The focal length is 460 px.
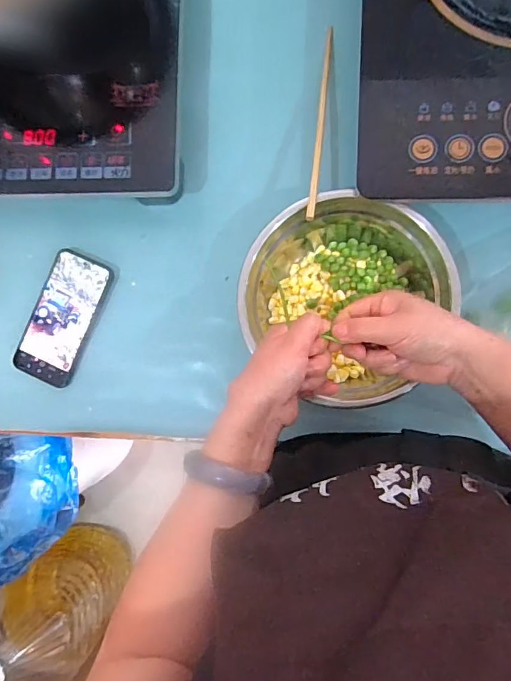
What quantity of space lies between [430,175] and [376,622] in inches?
15.31

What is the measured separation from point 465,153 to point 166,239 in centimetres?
32.8

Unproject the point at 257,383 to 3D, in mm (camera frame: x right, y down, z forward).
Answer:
(1, 34, 361)

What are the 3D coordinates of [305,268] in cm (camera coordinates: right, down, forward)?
(5.6, -8.1, 51.9)

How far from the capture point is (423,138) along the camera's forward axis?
0.44 meters

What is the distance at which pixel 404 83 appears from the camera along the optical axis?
1.452ft

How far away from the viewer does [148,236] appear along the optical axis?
55.0 cm

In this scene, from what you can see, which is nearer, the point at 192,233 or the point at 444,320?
the point at 444,320

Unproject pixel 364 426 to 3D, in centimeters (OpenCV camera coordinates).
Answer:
(12.0, 9.5, 50.6)

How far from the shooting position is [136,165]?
1.576 feet

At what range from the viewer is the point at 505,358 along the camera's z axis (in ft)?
1.16

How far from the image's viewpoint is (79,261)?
54.1 cm

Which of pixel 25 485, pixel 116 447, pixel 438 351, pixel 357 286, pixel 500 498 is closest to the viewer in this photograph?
pixel 500 498

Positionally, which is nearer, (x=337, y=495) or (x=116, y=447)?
(x=337, y=495)

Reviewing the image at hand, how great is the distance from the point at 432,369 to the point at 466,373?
1.01 inches

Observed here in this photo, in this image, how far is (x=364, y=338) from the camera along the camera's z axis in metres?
0.38

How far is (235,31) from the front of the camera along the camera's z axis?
55.5 cm

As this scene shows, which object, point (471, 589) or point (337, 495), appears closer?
point (471, 589)

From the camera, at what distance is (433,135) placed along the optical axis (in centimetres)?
43.8

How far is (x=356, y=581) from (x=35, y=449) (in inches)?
29.28

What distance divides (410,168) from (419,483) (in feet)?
0.98

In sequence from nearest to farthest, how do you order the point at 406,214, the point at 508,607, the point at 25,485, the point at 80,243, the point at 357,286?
the point at 508,607, the point at 406,214, the point at 357,286, the point at 80,243, the point at 25,485

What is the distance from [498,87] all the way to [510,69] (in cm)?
2.1
